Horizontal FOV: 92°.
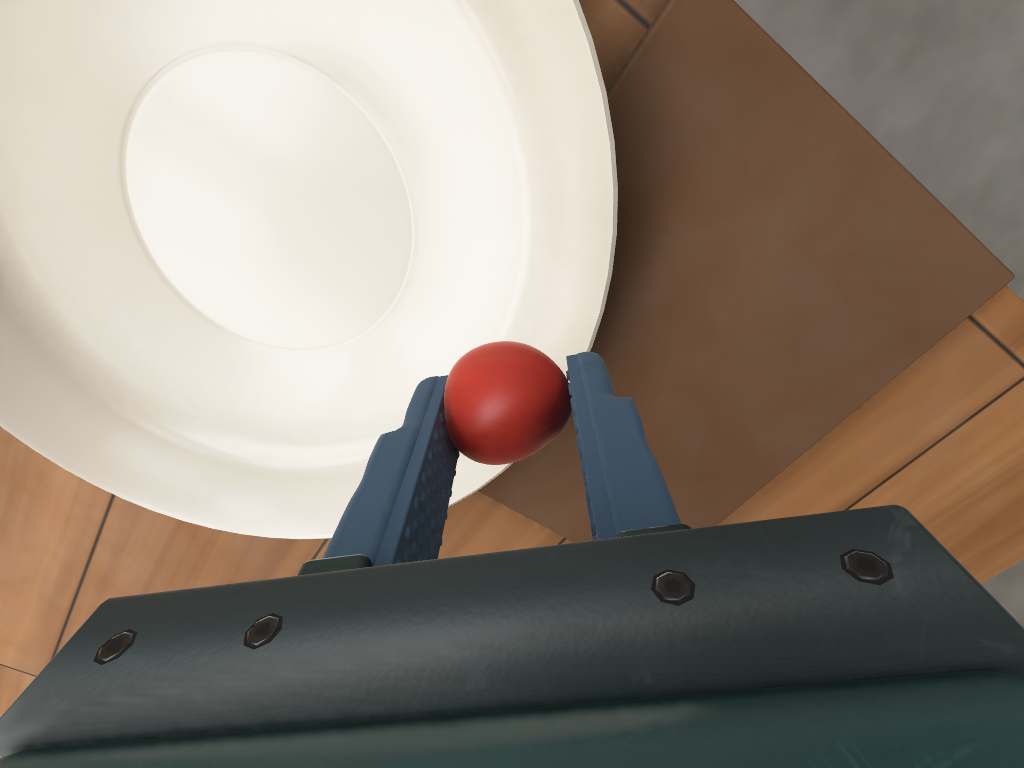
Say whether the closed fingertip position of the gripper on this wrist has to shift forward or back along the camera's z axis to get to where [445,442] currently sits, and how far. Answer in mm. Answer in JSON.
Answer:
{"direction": "back", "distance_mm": 22}

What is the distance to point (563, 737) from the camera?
0.044 meters

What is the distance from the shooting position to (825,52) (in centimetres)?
83.9

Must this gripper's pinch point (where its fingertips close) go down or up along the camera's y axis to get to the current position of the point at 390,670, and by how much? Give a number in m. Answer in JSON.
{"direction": "down", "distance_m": 0.029}

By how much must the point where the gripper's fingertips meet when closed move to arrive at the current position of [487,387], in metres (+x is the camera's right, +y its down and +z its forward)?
(-0.007, -0.002, -0.028)

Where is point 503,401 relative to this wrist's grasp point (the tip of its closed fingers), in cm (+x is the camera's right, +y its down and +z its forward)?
(-0.2, 0.2, -3.0)

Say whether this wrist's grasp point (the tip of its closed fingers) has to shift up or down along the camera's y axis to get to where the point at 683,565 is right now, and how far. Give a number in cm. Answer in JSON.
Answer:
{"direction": "down", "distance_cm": 1.9}

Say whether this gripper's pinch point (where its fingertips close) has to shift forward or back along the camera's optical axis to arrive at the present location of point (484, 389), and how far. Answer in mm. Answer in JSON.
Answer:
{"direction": "back", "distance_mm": 28}

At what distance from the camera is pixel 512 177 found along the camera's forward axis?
0.203 metres

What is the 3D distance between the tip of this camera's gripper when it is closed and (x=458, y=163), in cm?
11.1

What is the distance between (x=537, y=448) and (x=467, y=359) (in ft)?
0.101

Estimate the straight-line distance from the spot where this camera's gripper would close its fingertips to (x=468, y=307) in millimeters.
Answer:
91

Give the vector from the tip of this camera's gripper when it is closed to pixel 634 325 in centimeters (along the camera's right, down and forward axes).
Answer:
(5.9, -3.1, 8.6)

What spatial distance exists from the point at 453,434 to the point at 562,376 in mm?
34

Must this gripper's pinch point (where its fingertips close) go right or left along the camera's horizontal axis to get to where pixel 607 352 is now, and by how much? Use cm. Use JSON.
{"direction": "right", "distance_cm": 4.8}

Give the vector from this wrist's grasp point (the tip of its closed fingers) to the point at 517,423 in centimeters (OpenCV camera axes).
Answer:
(0.1, 0.7, -2.9)

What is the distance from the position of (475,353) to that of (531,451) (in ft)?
0.101

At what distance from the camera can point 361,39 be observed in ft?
0.617

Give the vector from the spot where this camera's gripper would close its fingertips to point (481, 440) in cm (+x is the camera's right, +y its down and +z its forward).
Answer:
(-0.8, 1.2, -2.8)

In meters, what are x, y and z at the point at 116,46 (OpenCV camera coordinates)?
(-0.156, -0.133, 0.194)
